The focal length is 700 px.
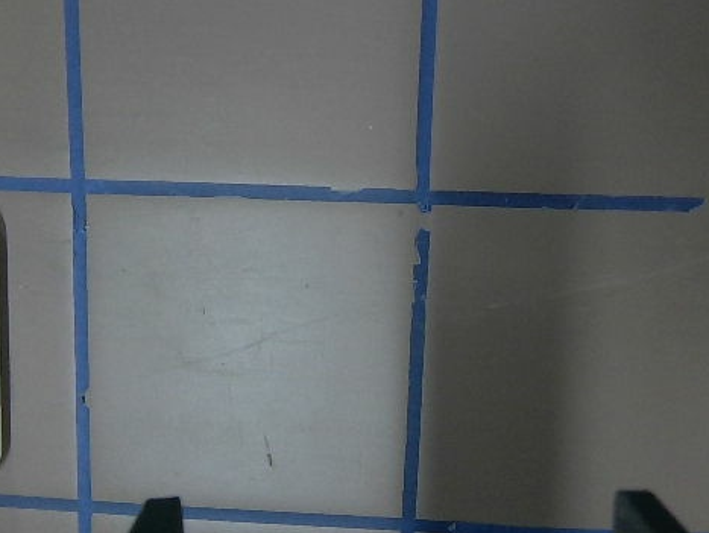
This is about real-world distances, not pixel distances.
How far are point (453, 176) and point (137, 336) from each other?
0.250m

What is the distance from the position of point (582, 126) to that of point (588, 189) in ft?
0.136

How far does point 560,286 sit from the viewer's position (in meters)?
0.485

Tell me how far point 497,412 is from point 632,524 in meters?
0.371

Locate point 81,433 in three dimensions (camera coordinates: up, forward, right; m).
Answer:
(-0.123, 0.517, -0.201)

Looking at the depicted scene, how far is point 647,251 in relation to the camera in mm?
479

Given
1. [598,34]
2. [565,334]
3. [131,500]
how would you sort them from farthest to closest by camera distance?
[131,500] > [565,334] > [598,34]

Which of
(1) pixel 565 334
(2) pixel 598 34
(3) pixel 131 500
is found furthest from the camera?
(3) pixel 131 500

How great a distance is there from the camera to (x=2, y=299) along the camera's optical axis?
0.501 m

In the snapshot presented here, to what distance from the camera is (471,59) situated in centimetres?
46.2

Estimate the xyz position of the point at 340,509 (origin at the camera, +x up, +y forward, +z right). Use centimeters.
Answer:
(-17.8, 51.8, -1.0)

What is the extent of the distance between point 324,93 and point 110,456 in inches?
12.05

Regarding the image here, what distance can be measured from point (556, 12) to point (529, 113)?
0.214ft

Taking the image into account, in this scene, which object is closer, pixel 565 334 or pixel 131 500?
pixel 565 334

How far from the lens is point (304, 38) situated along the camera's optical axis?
464 millimetres

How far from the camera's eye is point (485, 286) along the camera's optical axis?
0.487 m

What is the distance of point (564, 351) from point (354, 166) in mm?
193

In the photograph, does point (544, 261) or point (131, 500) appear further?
point (131, 500)

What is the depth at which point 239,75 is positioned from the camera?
469mm

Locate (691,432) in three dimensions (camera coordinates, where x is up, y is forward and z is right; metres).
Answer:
(-0.116, 0.499, 0.235)

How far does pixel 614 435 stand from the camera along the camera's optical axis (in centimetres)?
50.1

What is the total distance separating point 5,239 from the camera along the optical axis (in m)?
0.494

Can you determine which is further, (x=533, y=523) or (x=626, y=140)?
(x=533, y=523)
